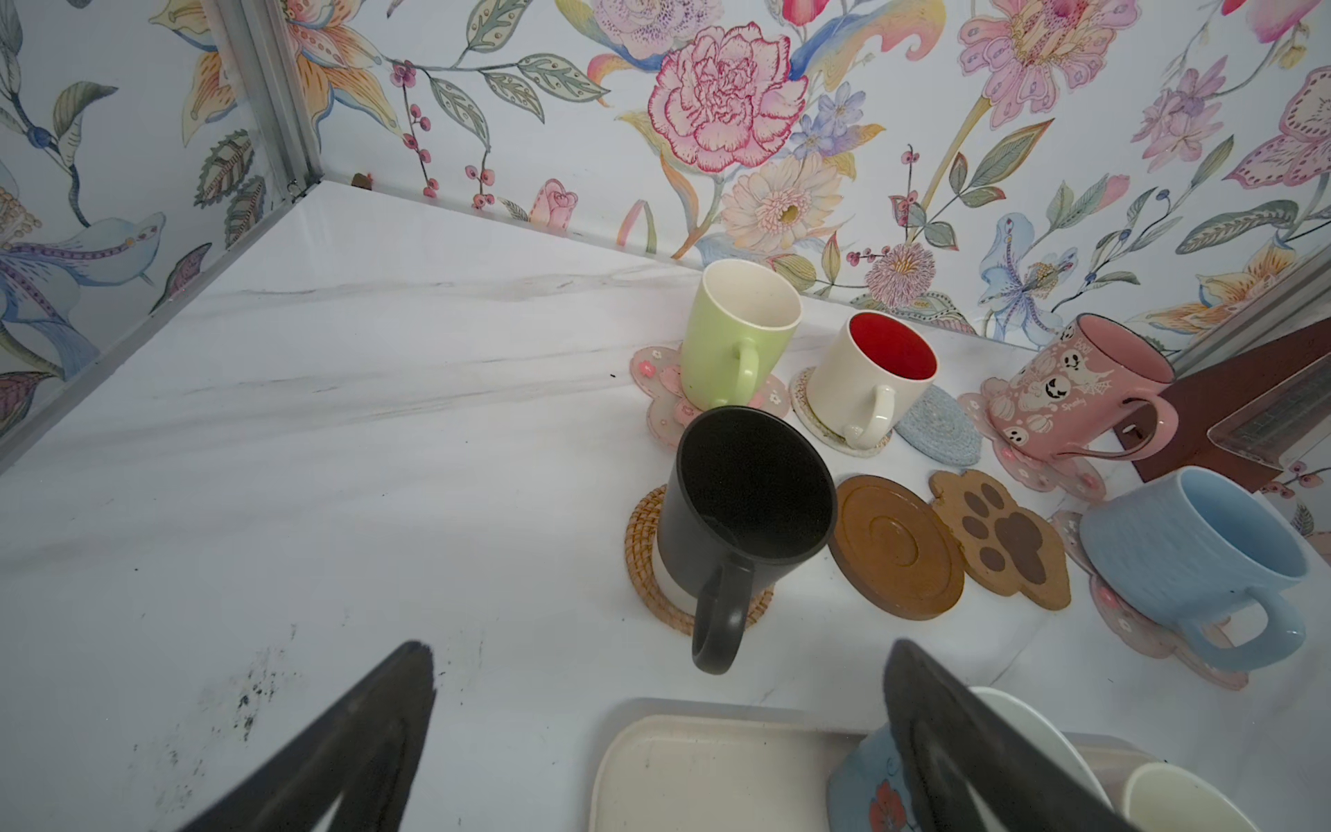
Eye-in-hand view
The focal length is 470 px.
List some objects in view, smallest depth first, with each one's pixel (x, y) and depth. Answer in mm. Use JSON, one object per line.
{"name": "beige tray", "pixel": [660, 773], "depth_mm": 240}
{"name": "black mug", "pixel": [736, 430], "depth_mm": 275}
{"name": "brown wooden coaster", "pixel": [641, 529], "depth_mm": 324}
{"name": "brown wooden coaster", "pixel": [889, 543], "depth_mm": 363}
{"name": "white mug with red interior", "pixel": [876, 367], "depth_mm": 366}
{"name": "pink flower coaster", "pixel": [1145, 636], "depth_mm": 373}
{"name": "green mug", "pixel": [744, 315], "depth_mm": 390}
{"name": "brown wooden coaster", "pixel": [1008, 548], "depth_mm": 391}
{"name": "pink mug", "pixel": [1097, 371], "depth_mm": 410}
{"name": "pink flower coaster", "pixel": [655, 370], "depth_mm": 433}
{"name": "pink flower coaster", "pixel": [1076, 475], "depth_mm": 484}

